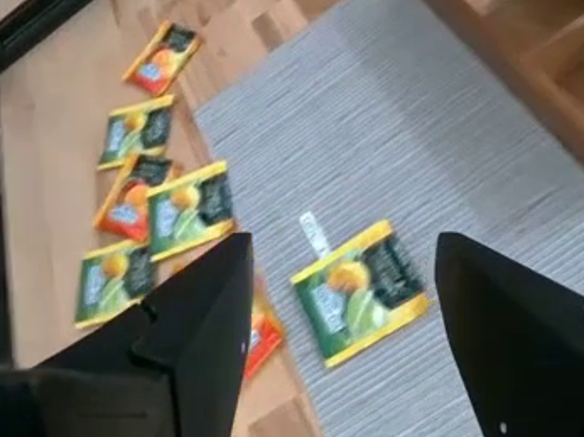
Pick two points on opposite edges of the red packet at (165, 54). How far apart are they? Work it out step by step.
True span ≈ 7.4 cm
Opposite edges: (141, 87), (184, 29)
Span in the image = sqrt((184 - 141)^2 + (87 - 29)^2) = 72 px
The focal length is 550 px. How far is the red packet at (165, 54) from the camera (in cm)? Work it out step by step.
Distance from the camera = focal length * true span / span in the image = 550 * 7.4 / 72 = 56.5 cm
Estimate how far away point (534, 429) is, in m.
0.07
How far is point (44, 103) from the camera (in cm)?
61.8
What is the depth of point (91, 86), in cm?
59.1
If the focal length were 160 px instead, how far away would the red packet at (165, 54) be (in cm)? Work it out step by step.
Distance from the camera = focal length * true span / span in the image = 160 * 7.4 / 72 = 16.4 cm
